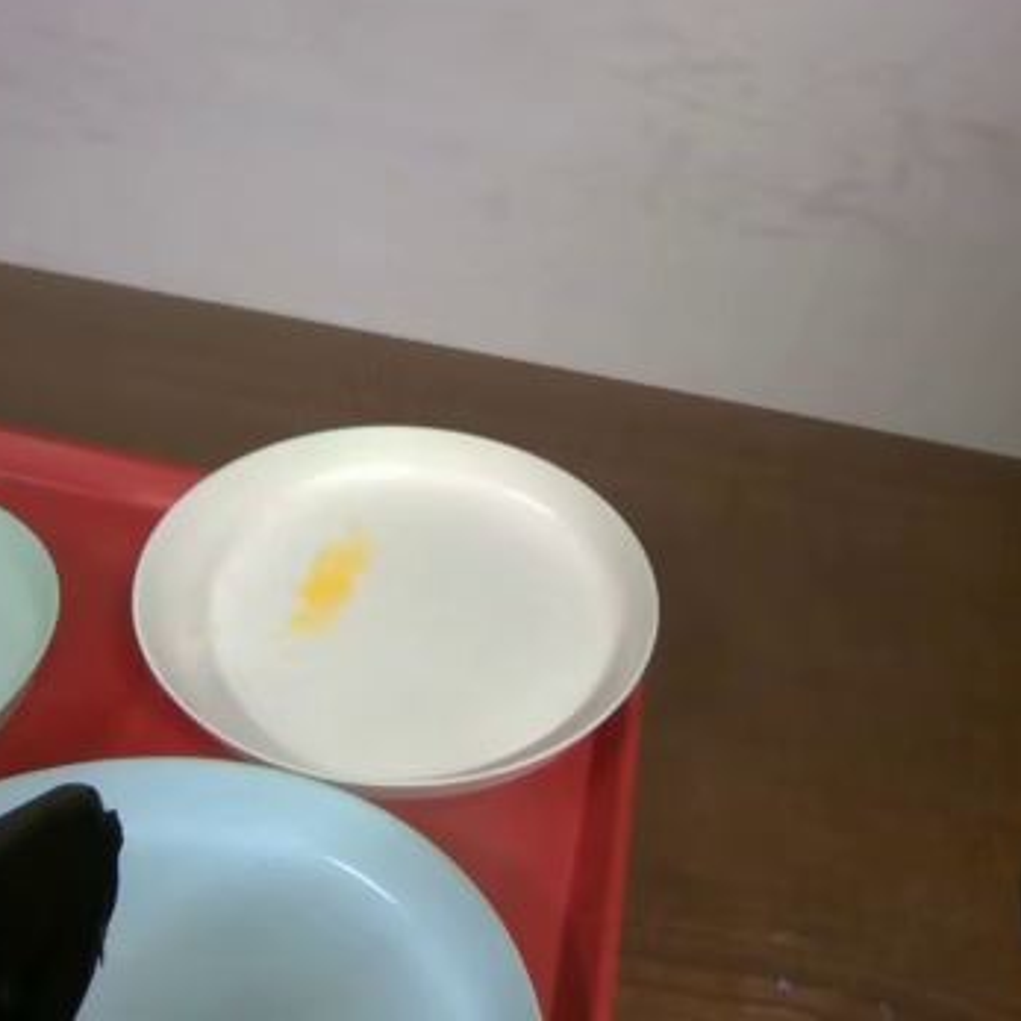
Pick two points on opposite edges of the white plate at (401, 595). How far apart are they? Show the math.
True span ≈ 18.4 cm
Opposite edges: (136, 610), (654, 610)
Span in the image = 654 - 136 = 518 px
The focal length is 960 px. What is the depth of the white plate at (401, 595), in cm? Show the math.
Depth = focal length * true span / span in the image = 960 * 18.4 / 518 = 34.1 cm
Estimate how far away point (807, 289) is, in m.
0.588
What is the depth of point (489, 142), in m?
0.561
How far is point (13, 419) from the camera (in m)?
0.458
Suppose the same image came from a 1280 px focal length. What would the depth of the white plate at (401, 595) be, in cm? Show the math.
Depth = focal length * true span / span in the image = 1280 * 18.4 / 518 = 45.5 cm
